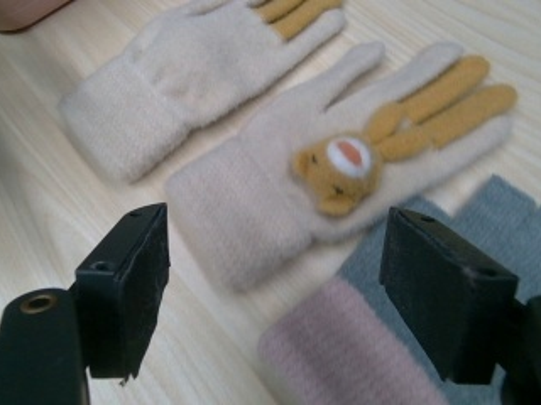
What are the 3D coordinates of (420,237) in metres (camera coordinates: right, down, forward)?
(0.032, 0.007, 0.081)

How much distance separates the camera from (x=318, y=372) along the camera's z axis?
15.7 cm

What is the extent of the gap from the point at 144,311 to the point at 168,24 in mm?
207

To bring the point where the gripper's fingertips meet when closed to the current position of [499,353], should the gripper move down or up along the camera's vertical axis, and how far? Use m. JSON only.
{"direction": "down", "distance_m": 0.020}

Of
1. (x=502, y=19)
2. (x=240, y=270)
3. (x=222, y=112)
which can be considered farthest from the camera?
(x=502, y=19)

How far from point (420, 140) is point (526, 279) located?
0.268 ft

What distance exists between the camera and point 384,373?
0.521ft

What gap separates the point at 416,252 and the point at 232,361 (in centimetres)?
12.5

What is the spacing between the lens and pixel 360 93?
0.22 m

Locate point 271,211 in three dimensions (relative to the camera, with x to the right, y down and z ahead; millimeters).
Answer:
(0, 5, 188)

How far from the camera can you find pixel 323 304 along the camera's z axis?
0.17m

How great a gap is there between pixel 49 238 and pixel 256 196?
0.394ft

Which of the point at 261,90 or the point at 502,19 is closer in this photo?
the point at 261,90

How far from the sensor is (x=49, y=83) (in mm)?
241

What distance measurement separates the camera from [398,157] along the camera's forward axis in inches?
7.84

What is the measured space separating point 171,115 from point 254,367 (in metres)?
0.14

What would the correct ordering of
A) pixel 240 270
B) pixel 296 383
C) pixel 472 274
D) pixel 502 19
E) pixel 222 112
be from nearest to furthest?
pixel 472 274 → pixel 296 383 → pixel 240 270 → pixel 222 112 → pixel 502 19

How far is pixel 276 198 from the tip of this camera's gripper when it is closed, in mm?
80

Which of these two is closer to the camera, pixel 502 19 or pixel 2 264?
pixel 2 264

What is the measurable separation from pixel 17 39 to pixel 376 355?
1.028ft

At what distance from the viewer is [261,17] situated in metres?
0.24

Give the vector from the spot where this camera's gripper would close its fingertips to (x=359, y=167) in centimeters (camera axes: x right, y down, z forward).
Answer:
(4.3, -2.3, 6.7)

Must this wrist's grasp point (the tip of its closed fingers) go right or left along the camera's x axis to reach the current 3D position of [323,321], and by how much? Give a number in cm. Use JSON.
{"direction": "right", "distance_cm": 2.4}

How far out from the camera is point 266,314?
184 mm

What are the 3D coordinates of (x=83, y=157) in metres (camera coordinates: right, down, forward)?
(-0.116, -0.028, 0.218)

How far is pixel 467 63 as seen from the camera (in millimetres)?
224

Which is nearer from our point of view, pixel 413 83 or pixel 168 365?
pixel 168 365
